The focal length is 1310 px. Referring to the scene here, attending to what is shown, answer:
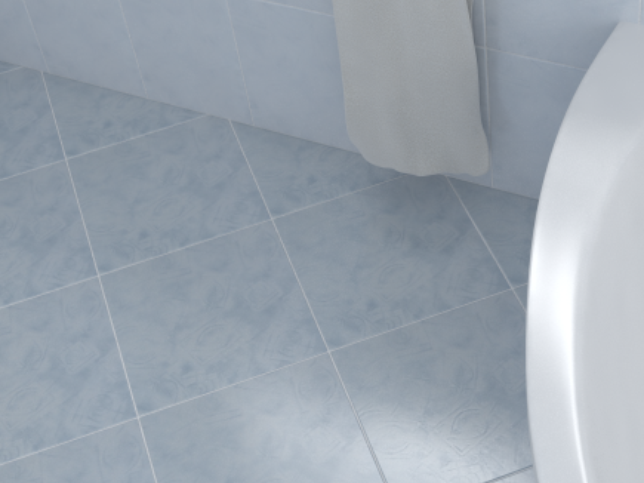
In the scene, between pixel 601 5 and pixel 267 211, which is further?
pixel 267 211

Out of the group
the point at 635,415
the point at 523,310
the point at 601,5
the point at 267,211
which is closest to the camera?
the point at 635,415

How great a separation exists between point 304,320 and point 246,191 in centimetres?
34

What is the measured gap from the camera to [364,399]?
7.01 ft

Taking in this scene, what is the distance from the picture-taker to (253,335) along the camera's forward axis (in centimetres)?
225

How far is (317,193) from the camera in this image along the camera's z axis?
246 centimetres

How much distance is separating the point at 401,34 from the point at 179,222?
1.94ft

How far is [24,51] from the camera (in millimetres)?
2783

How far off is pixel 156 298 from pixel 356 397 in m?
0.43

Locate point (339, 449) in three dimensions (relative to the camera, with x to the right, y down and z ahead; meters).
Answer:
(0.03, 0.33, 2.08)

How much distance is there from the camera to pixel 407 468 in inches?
80.3

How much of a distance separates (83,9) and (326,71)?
54 cm

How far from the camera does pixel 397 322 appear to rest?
2.23m

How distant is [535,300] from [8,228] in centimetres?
121

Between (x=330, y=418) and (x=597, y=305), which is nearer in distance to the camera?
(x=597, y=305)

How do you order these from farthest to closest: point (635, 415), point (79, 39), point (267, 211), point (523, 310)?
point (79, 39)
point (267, 211)
point (523, 310)
point (635, 415)

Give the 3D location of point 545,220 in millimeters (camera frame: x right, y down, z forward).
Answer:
(297, -29, 1747)

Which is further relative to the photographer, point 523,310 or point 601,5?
point 523,310

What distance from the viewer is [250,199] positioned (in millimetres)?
2474

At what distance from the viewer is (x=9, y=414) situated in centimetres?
221

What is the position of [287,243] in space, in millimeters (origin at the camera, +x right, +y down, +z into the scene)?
(-62, 4, 2386)

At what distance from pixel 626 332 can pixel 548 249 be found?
0.20 meters

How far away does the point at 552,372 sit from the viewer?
1582mm
